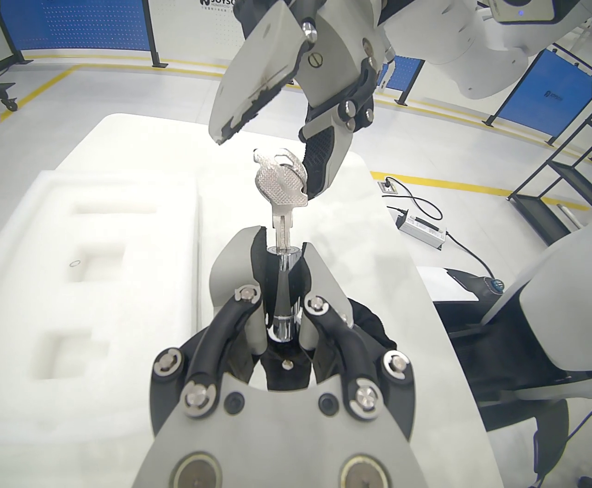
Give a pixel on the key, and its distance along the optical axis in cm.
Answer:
[282,189], 10.1 cm

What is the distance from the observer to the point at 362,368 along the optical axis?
6.6 centimetres

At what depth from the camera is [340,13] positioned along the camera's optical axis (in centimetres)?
10.4

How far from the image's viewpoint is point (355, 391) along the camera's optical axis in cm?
5.9

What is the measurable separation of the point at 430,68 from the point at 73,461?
3866 mm

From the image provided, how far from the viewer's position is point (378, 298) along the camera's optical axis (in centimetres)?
31.2

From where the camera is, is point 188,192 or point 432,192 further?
point 432,192

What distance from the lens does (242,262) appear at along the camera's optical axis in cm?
10.1

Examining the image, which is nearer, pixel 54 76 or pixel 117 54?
pixel 54 76

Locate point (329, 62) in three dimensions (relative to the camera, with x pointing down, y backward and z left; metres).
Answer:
(-0.102, -0.116, -0.025)

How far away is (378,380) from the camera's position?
2.67 inches

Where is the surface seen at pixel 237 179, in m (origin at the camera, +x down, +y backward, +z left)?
(-0.126, -0.406, 0.085)

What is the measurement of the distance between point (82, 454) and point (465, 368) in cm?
74.6

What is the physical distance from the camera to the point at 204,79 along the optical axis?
2.249 meters

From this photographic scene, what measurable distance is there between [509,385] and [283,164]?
0.764 meters

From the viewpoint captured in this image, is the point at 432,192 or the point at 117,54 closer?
the point at 432,192

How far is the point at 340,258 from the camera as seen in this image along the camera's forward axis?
0.343 m

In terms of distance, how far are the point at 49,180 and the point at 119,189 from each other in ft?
0.284
